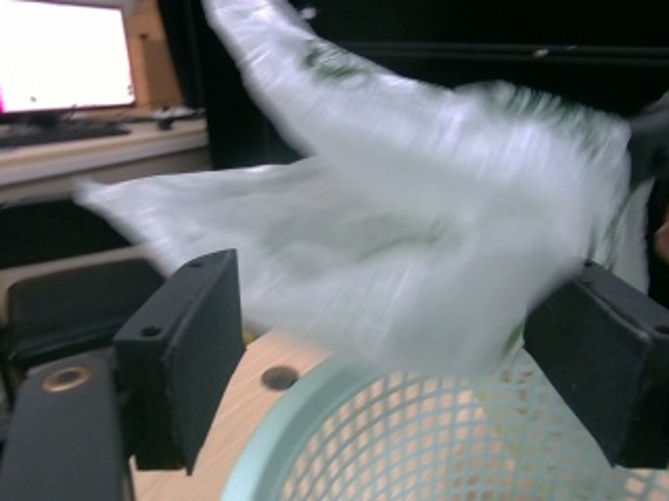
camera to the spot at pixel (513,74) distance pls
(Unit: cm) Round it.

119 cm.

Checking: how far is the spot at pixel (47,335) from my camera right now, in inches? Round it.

42 in.

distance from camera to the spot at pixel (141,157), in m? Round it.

1.61 m.

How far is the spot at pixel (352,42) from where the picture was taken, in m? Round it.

1.46 m.

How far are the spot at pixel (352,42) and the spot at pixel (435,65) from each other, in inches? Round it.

12 in.

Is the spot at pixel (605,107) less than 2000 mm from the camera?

Yep.

